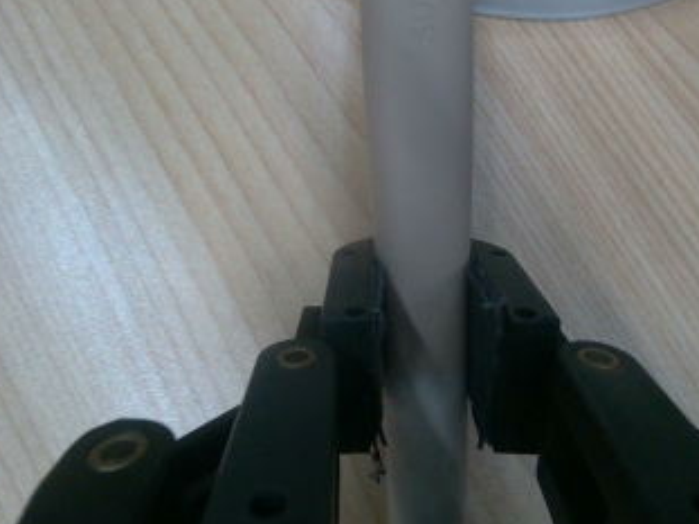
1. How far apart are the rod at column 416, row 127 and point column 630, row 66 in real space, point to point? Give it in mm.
~88 mm
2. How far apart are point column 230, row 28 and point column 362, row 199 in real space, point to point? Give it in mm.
~55 mm
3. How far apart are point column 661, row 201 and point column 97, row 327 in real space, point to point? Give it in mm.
~140 mm
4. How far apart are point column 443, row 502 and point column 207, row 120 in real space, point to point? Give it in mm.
~99 mm
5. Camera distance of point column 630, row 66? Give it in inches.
~5.0 in
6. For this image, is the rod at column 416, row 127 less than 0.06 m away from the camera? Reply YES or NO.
NO
